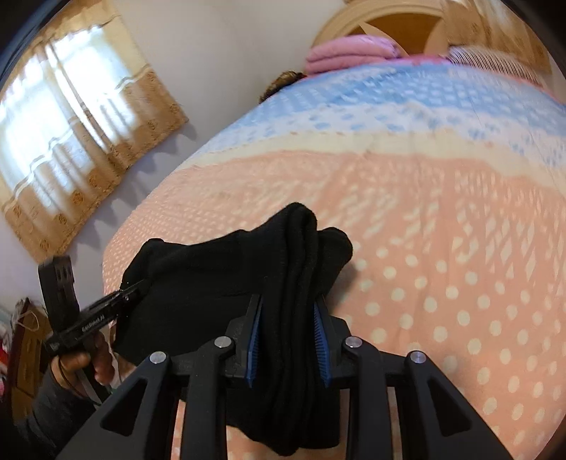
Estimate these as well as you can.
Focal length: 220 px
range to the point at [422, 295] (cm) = 11.3
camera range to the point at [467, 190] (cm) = 14.6
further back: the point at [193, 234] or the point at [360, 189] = point at [193, 234]
